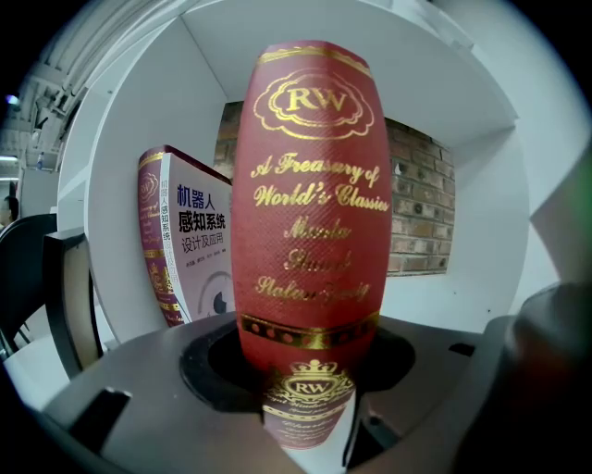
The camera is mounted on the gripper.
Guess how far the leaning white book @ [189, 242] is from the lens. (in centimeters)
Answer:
~11.9 cm
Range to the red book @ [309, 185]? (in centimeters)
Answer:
~5.1 cm
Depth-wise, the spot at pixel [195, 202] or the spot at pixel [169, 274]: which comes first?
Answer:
The spot at pixel [169, 274]
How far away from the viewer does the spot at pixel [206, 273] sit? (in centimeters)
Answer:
~14.4 cm
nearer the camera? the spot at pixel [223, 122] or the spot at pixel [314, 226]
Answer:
The spot at pixel [314, 226]
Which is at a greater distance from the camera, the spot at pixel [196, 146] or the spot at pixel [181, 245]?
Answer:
The spot at pixel [196, 146]
